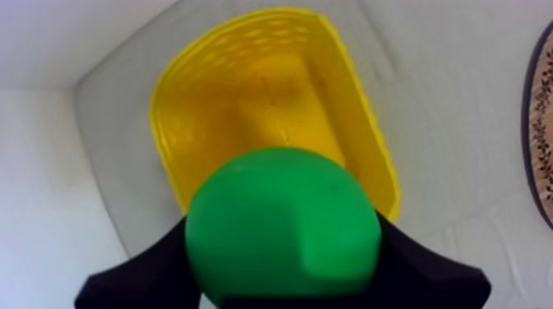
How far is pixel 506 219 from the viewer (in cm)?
30.4

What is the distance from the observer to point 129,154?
16.91 inches

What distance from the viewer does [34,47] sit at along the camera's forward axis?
1.060ft

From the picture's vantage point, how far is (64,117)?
458 millimetres

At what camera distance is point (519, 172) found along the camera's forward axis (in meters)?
0.293

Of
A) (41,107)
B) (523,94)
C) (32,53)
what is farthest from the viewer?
(41,107)

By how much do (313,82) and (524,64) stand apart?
0.837 feet

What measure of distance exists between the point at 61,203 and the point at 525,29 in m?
0.683

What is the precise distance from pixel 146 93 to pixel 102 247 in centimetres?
26.4

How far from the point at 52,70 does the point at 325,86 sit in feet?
1.361

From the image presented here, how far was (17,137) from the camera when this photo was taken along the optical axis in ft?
1.203

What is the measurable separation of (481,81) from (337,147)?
0.606ft

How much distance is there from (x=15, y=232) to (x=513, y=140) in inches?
25.60

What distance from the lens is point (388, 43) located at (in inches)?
12.53

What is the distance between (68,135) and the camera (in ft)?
1.503

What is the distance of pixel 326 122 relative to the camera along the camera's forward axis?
0.338 m

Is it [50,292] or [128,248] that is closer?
[50,292]

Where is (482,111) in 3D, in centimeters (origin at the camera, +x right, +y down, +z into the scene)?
(23.1, -5.1, 29.9)

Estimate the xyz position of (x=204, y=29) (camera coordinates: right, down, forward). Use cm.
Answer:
(-9.1, -16.1, 37.3)

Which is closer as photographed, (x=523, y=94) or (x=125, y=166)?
(x=523, y=94)

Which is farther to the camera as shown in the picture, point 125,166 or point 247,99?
point 125,166

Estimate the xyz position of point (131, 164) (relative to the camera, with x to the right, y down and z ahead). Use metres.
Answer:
(-0.211, 0.012, 0.431)

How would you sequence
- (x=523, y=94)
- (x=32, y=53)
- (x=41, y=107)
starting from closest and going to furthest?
(x=523, y=94), (x=32, y=53), (x=41, y=107)
